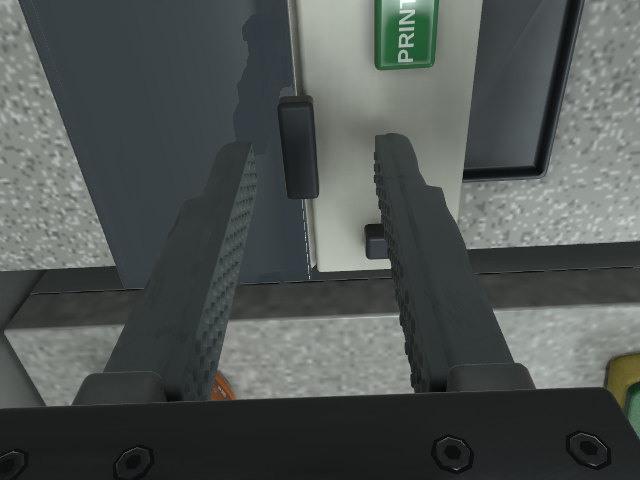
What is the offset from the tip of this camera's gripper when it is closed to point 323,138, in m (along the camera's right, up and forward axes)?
(0.003, 0.011, 0.017)

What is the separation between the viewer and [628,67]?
0.239 m

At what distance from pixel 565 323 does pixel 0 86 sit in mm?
364

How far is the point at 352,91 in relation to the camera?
0.567 ft

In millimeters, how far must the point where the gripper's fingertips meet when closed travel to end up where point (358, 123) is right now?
26

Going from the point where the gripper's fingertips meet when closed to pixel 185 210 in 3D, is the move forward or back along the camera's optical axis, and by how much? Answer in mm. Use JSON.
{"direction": "back", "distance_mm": 40}

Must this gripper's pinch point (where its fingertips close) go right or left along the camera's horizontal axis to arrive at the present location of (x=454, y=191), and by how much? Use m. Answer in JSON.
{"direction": "right", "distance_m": 0.055}

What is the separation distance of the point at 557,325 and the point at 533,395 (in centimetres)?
30.8

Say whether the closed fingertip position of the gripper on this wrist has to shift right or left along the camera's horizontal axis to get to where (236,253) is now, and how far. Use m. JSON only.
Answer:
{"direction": "left", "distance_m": 0.020}

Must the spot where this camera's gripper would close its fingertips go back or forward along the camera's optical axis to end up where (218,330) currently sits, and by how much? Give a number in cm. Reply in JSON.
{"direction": "back", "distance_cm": 6.0}

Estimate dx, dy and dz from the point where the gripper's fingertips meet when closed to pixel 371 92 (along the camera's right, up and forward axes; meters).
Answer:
(0.020, 0.025, 0.007)

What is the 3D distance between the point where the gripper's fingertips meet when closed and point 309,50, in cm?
3.7

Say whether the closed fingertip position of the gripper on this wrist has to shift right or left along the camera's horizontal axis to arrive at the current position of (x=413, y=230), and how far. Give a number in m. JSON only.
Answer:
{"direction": "right", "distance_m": 0.023}

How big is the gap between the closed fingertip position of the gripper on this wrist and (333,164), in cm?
2.4

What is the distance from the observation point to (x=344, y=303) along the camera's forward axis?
343mm

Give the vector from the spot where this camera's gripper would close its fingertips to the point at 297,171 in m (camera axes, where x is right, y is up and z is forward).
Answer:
(-0.006, -0.003, 0.005)

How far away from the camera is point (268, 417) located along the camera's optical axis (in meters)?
0.062

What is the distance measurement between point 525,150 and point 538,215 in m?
0.049

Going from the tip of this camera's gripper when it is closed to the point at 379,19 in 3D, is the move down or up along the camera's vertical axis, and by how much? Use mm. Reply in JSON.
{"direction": "up", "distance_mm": 43}

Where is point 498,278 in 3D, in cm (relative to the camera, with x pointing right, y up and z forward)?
(12.9, -2.8, 35.5)
